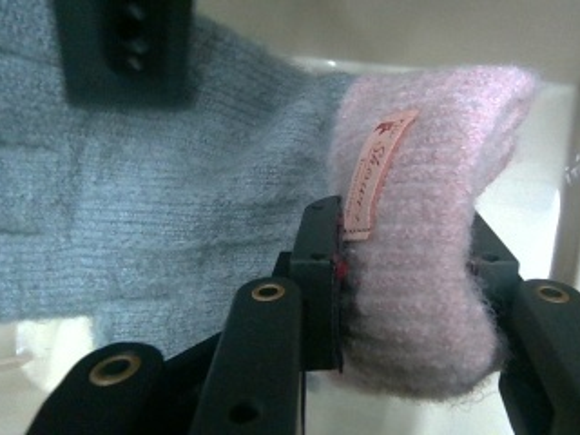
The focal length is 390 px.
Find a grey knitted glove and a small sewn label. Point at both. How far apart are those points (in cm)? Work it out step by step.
Grey knitted glove: at (129, 198), depth: about 10.8 cm
Small sewn label: at (377, 171), depth: about 9.3 cm
Offset in the image plane: about 6.8 cm
Depth offset = 10.8 - 9.3 = 1.5 cm
Straight-line distance = sqrt(offset in the image plane^2 + depth offset^2) = sqrt(6.8^2 + 1.5^2) = 7.0 cm
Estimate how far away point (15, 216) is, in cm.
10.0
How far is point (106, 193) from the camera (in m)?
0.107
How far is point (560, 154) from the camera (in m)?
0.152
